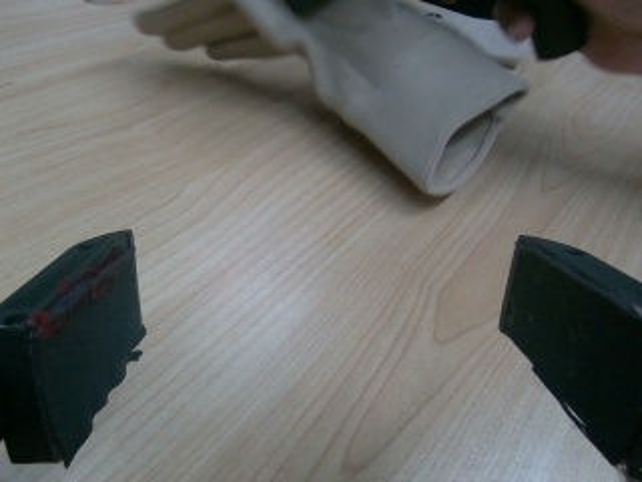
In camera coordinates, point [67, 91] has a depth of 0.25m.
Relative to the camera, the beige glove at [418, 91] sits at a depth of 0.21m.
Relative to the camera, point [332, 79] sits at a depth of 0.23m.
Of the pair point [45, 93] and point [382, 252], the one farther out is point [45, 93].
Along the camera's viewing axis, point [307, 185] is 0.22m out.
By my estimate, point [203, 117] is 0.25m from the camera.
Measured from the camera, point [440, 91] is 0.21m away.
